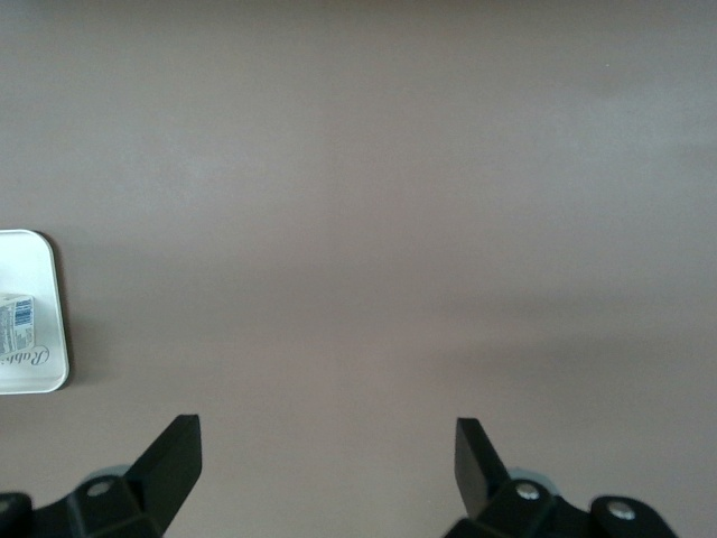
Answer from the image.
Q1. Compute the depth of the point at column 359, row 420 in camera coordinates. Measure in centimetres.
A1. Around 59.4 cm

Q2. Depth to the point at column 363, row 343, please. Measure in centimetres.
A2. Around 57.9 cm

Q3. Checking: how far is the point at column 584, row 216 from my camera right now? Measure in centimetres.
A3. Around 55.4 cm

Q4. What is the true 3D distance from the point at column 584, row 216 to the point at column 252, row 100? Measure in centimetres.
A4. Around 44.6 cm

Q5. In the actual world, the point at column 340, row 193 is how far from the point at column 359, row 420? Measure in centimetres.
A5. Around 30.8 cm

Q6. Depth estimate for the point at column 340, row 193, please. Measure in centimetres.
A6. Around 55.2 cm

